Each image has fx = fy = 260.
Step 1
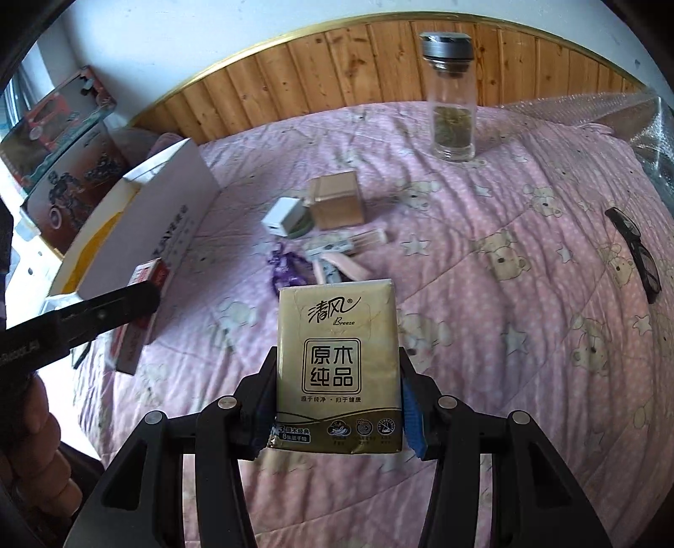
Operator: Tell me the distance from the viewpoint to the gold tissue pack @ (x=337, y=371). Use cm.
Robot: 9.6 centimeters
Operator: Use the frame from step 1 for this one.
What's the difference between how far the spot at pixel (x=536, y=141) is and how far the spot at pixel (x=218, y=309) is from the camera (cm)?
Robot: 4.6 centimeters
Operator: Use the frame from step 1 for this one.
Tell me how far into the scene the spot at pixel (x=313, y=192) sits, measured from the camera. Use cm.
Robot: 25.6 centimeters
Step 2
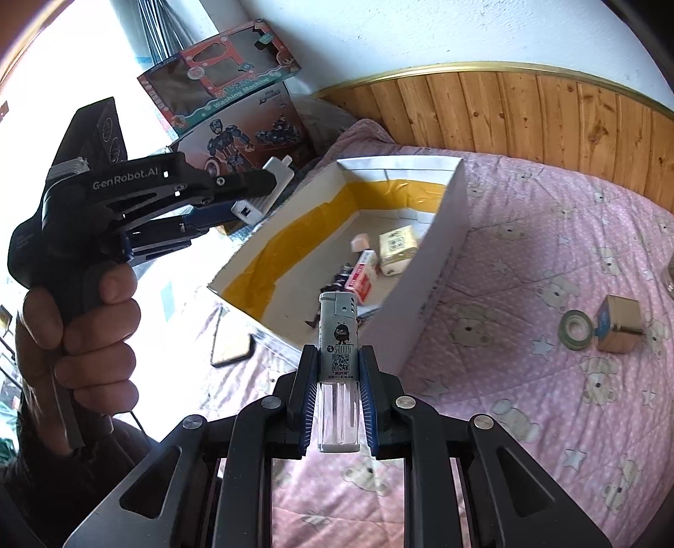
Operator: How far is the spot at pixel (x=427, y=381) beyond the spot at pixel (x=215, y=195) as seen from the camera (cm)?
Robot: 11.0 centimeters
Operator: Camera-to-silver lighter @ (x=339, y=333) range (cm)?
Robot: 12.6 centimeters
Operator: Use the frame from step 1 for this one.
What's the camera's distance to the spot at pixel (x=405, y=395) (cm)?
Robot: 9.0 centimeters
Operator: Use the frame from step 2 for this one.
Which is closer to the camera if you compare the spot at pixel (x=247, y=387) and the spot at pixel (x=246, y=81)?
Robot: the spot at pixel (x=247, y=387)
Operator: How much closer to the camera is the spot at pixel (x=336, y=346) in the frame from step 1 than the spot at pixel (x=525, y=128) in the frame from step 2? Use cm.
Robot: 26.6 centimeters
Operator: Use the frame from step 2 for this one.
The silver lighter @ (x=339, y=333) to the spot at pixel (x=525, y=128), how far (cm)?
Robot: 59.3 centimeters
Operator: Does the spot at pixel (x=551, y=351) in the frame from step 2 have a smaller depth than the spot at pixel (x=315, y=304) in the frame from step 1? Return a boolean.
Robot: false
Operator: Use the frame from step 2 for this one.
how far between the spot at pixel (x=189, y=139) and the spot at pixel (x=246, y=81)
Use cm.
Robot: 27.1 centimeters
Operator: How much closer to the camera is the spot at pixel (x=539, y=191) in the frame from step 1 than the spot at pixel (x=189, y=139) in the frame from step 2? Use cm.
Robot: 27.9 centimeters
